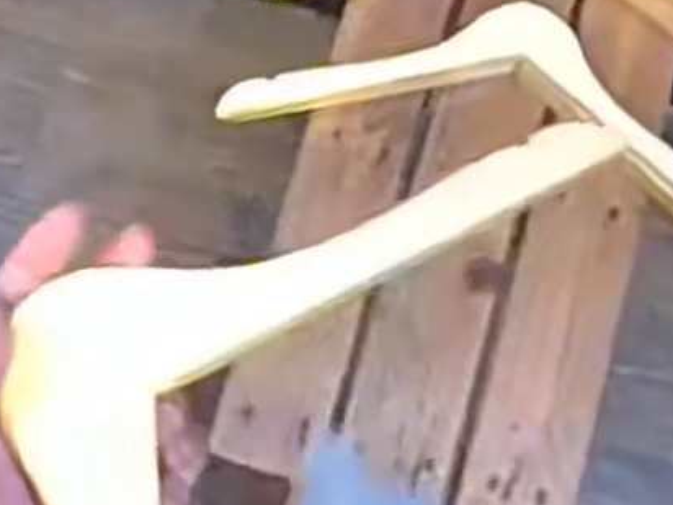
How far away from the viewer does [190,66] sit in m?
1.56

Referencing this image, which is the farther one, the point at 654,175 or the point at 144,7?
the point at 144,7

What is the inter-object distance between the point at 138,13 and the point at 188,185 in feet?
0.83

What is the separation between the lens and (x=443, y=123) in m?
1.05

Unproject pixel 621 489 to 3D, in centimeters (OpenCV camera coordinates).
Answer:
(30.3, 25.3, 141.5)

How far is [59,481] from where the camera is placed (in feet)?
1.15

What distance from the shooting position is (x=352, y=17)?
1.10m

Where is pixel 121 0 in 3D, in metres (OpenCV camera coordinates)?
(-0.270, -0.317, 1.631)

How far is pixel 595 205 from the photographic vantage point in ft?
3.44

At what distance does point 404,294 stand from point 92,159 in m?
0.64

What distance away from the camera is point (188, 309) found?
0.39 metres

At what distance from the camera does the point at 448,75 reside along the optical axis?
3.439ft

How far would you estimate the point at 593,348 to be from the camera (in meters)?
1.01

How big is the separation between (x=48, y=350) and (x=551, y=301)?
0.69 m

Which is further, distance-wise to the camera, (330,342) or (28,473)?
(330,342)

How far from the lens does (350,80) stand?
3.385 feet

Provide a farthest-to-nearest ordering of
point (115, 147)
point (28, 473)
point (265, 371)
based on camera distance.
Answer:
point (115, 147) > point (265, 371) > point (28, 473)

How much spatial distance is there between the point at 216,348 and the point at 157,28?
4.146ft

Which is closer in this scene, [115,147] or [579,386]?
[579,386]

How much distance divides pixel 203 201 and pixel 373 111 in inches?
19.37

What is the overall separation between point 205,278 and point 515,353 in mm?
629

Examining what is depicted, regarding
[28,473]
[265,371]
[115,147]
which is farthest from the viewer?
[115,147]

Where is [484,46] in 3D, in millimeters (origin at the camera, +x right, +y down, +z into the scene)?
(117, -163, 1047)
